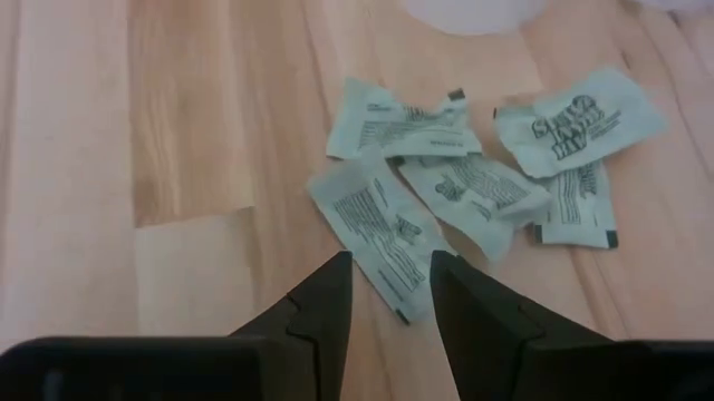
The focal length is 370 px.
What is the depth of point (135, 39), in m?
0.158
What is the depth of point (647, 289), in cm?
14.2
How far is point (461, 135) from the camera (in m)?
0.146
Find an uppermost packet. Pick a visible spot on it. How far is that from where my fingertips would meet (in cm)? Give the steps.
Where the fingertips would meet: at (392, 264), depth ~ 10.9 cm
Uppermost packet: at (581, 124), depth ~ 15.1 cm
Ahead = object depth - fingertip depth = 15.1 - 10.9 = 4.2 cm
Right of the fingertips ~ 8.3 cm
Down from the fingertips ~ -5.1 cm
Straight-line distance = sqrt(ahead**2 + right**2 + down**2) = sqrt(4.2**2 + 8.3**2 + (-5.1)**2) = 10.6 cm
